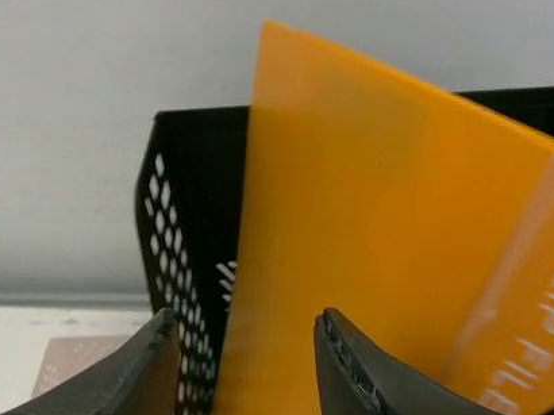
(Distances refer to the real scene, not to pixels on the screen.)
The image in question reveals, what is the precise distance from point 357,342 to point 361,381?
21 millimetres

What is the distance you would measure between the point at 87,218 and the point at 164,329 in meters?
0.450

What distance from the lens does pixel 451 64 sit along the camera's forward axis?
419 mm

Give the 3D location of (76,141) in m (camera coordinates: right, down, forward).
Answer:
(-0.183, -0.060, 0.480)

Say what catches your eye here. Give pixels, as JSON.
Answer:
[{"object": "orange file", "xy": [396, 261]}]

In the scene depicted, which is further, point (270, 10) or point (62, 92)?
point (62, 92)

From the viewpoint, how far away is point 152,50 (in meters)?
0.421

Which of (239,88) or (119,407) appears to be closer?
(119,407)

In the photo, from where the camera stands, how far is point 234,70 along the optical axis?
429 mm

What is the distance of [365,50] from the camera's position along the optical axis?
0.416 metres

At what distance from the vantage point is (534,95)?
1.074 feet

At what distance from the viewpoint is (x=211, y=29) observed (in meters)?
0.408

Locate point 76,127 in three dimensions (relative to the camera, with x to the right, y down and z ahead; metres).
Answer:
(-0.180, -0.071, 0.471)

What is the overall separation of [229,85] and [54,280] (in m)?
0.333

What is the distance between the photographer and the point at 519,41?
407mm

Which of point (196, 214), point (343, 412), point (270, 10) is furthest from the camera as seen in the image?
point (270, 10)

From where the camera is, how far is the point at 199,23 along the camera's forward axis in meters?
0.406

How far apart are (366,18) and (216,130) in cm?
15.6
